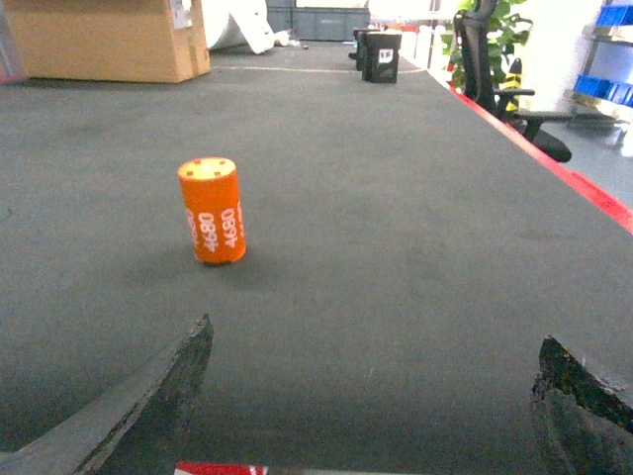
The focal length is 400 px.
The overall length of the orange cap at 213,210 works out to nine centimetres.
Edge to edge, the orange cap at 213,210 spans four centimetres.
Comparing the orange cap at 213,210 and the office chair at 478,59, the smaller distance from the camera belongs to the orange cap.
